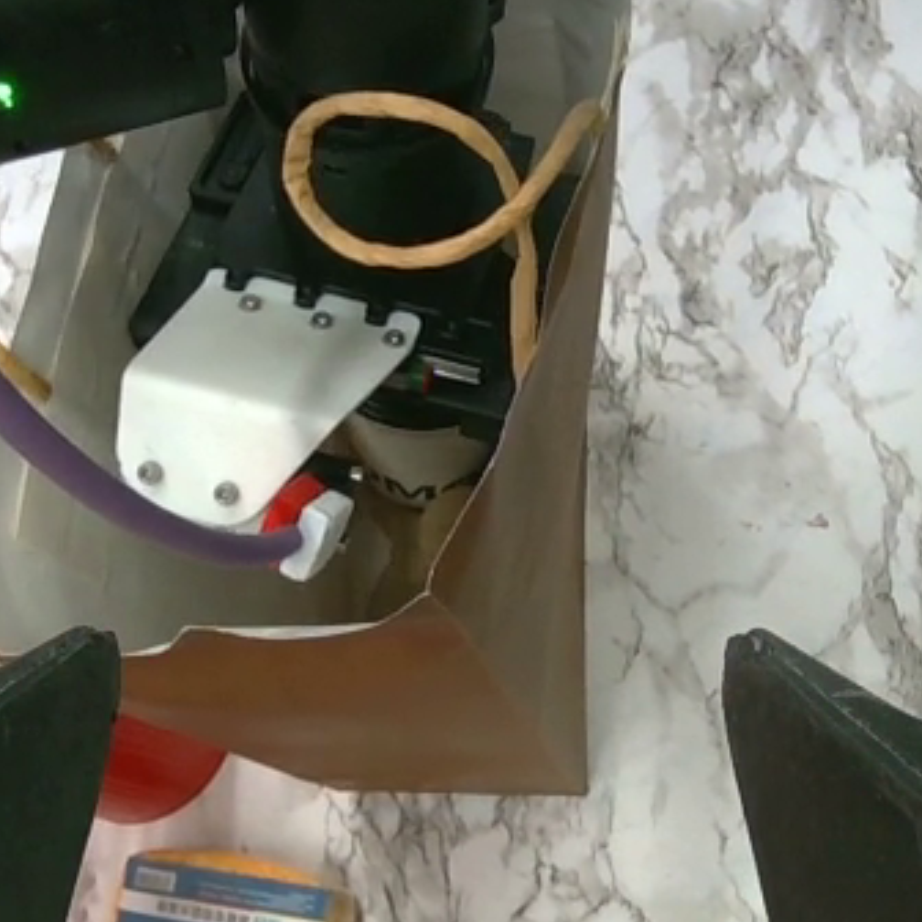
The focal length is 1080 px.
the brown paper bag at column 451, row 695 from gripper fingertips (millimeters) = 139
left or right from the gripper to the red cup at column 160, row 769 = left
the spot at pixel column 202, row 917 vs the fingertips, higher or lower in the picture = lower
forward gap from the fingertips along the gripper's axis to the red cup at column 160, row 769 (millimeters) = 146
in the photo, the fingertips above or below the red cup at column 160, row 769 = above
